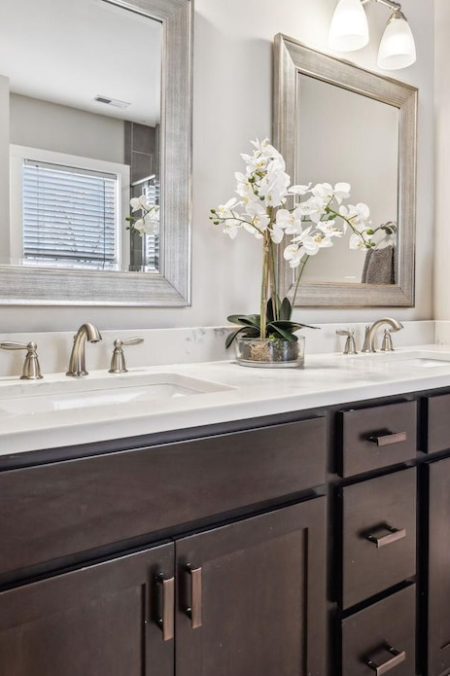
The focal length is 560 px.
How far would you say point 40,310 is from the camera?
4.41 ft

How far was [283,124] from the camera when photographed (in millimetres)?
1740

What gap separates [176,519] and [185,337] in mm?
694

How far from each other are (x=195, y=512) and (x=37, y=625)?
0.91ft

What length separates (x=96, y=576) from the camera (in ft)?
2.76

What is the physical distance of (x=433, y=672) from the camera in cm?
141

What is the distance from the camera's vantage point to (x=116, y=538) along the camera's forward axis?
855 millimetres

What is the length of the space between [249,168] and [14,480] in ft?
3.45

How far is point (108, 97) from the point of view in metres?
1.41

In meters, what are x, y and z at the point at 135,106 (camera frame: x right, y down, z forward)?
(-0.24, -0.62, 1.45)

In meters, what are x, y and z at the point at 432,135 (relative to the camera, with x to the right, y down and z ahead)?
(0.87, -0.85, 2.29)

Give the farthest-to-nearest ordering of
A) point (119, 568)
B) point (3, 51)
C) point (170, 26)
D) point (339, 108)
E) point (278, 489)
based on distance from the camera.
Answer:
point (339, 108) > point (170, 26) > point (3, 51) > point (278, 489) > point (119, 568)

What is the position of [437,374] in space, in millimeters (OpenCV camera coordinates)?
(516, 88, 1359)

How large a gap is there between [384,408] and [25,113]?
3.53 feet

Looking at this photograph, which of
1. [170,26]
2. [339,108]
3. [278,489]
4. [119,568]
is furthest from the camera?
[339,108]

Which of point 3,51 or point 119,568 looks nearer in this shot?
point 119,568

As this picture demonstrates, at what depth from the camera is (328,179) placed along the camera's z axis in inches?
74.4

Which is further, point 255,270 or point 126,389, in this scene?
point 255,270

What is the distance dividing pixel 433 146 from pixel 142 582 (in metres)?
2.09

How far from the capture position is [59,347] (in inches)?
52.6

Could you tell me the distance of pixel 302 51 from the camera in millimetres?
1772

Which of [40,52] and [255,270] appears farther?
[255,270]

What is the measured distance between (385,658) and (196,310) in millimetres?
960
